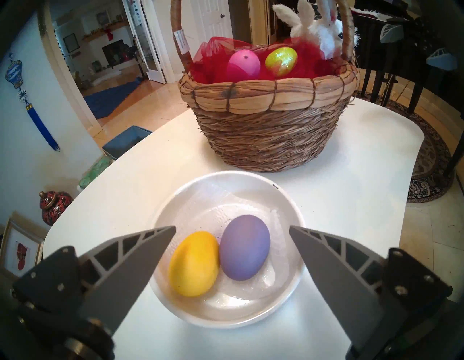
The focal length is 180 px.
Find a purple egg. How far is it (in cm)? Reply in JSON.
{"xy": [245, 251], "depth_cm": 13.1}
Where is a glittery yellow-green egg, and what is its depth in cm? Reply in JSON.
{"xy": [281, 61], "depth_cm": 20.0}
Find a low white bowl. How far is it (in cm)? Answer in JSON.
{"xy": [226, 174], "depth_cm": 18.7}
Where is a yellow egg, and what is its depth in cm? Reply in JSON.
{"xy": [193, 264], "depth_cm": 13.1}
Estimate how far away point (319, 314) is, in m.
0.14
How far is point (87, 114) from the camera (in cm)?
198.9
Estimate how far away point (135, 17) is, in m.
2.45
